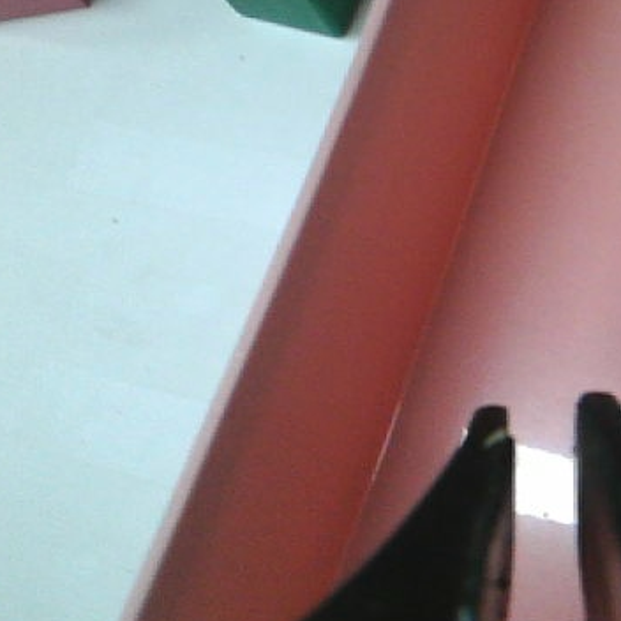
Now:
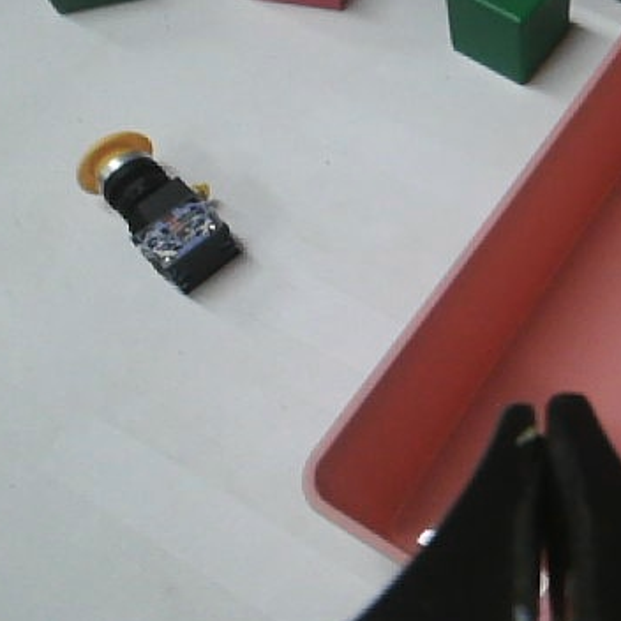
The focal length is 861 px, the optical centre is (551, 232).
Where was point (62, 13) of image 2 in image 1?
out of view
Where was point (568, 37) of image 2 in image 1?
out of view
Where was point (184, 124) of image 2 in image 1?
out of view
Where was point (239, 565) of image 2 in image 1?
out of view
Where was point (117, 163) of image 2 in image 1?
out of view
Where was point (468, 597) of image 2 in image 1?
on the gripper
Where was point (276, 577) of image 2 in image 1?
out of view
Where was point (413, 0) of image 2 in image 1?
out of view
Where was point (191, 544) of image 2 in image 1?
out of view
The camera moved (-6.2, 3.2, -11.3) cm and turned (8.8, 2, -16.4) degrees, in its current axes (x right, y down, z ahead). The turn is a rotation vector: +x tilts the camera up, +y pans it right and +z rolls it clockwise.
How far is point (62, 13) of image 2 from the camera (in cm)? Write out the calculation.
In image 1: out of view, so can't triangulate
Depth ≈ 47.2 cm
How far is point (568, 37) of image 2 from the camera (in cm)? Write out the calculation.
In image 1: out of view, so can't triangulate
Depth ≈ 47.4 cm
